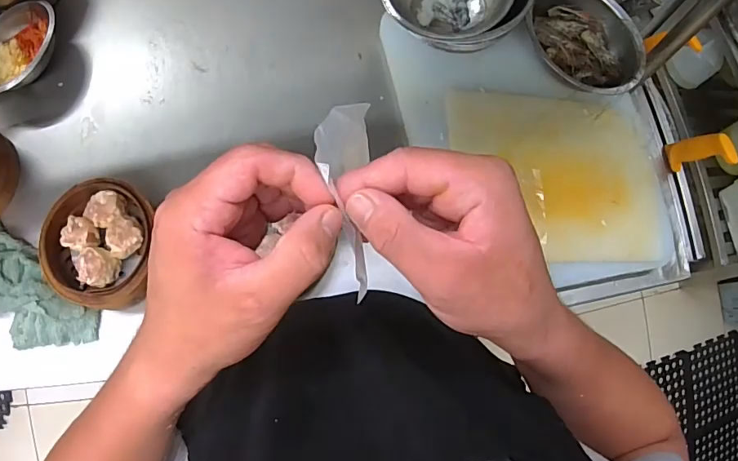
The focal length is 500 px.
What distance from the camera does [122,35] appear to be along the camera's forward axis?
61.4cm

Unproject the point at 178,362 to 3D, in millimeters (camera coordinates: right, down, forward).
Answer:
(-91, 64, 225)

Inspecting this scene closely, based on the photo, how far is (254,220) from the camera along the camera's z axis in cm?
26.0

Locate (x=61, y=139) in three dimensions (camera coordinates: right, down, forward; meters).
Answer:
(-0.403, -0.132, 0.573)

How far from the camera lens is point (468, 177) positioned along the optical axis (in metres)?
0.225

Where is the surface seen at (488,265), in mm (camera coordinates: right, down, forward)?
(55, 15, 224)

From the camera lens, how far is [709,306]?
1578 mm

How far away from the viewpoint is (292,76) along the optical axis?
2.027 feet

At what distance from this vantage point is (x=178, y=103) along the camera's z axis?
594mm

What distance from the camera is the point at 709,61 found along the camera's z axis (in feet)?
4.200

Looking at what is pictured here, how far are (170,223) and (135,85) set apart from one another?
1.575ft

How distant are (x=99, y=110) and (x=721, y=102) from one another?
6.959 ft

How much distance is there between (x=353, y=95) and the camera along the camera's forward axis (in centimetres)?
62.5

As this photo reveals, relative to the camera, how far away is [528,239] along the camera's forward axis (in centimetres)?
23.0
